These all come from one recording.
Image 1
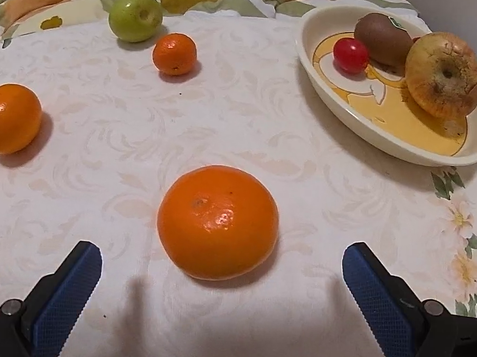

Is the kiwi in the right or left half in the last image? right
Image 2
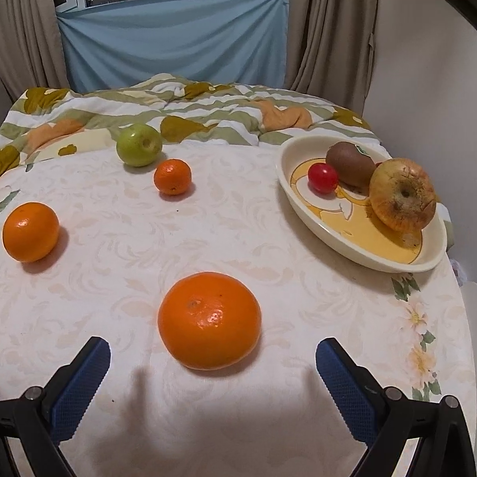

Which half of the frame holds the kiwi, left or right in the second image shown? right
